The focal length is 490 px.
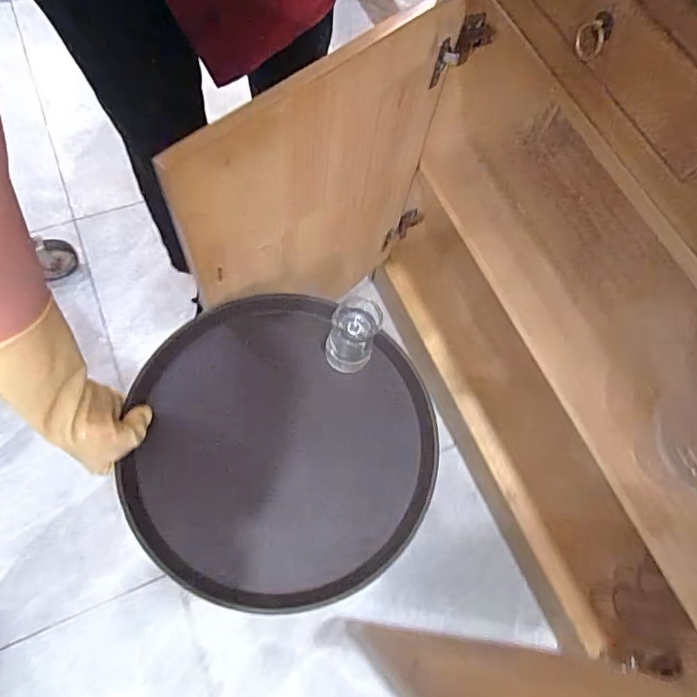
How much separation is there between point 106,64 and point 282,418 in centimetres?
47.1

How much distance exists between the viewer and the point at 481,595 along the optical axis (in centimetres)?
90.1

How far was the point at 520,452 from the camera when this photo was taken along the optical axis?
0.901 m

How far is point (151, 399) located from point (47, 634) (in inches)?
22.01

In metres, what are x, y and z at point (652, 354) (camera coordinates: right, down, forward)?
(0.410, 0.008, 0.668)

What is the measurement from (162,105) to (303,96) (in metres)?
0.276

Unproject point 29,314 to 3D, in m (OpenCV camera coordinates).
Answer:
(-0.249, -0.027, 0.387)

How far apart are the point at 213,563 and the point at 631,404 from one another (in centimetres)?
53.4

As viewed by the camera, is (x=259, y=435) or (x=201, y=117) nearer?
(x=259, y=435)

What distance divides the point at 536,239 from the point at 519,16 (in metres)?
0.326

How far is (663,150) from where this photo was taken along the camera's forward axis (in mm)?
387

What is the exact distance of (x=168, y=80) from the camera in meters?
0.626

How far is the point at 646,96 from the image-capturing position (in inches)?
15.09

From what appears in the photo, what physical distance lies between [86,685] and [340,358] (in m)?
0.704

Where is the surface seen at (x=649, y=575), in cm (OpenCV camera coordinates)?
(45.7, 34.4, 75.0)

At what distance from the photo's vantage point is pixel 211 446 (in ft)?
1.798

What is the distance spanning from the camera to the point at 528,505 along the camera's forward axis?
33.79 inches

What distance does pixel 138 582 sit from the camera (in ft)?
2.791

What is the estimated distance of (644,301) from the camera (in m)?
0.710

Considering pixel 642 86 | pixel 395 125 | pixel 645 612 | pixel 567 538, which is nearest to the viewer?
pixel 642 86

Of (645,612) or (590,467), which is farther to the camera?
(590,467)

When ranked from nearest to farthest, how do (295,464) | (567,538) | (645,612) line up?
1. (295,464)
2. (645,612)
3. (567,538)

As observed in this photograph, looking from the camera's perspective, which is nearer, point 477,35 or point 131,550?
point 477,35
